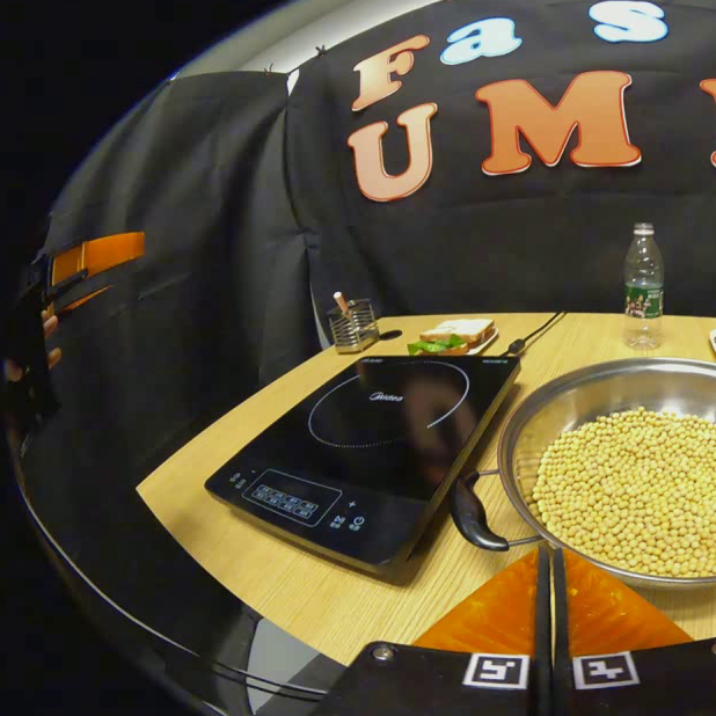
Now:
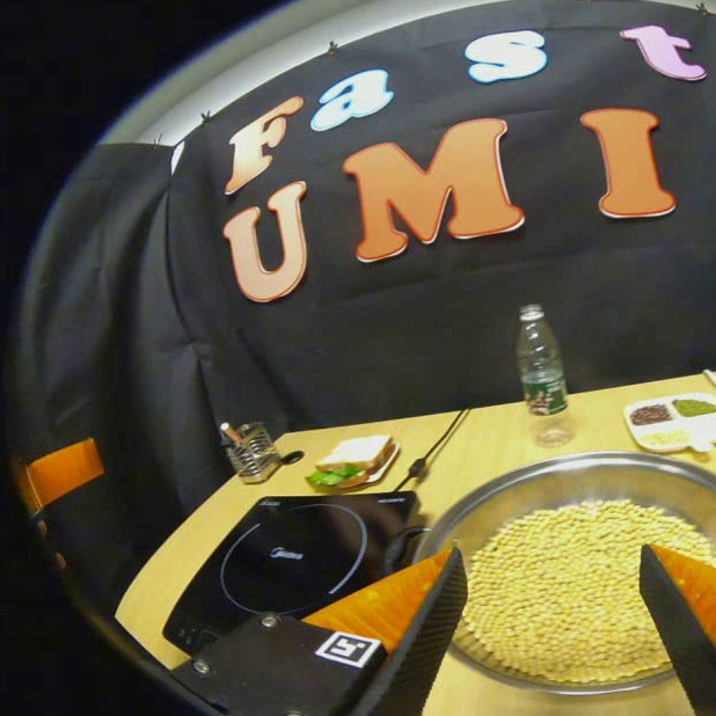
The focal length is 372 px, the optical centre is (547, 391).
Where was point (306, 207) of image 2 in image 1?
[435, 125]
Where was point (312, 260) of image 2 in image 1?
[436, 169]
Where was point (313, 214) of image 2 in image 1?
[441, 132]
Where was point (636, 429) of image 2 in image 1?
out of view
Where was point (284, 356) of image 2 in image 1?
[391, 252]
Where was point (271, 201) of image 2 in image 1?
[401, 117]
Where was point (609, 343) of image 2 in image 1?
[704, 279]
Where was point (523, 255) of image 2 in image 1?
[636, 189]
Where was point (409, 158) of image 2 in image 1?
[539, 94]
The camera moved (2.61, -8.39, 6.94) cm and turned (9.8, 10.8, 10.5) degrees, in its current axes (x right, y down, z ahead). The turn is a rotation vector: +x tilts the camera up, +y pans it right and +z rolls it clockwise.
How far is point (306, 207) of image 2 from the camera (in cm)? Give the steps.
In image 1: (435, 125)
Lens distortion: too large to triangulate
Estimated depth ≈ 65.6 cm
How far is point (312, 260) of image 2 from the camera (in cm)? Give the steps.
In image 1: (436, 169)
Lens distortion: too large to triangulate
Estimated depth ≈ 71.6 cm
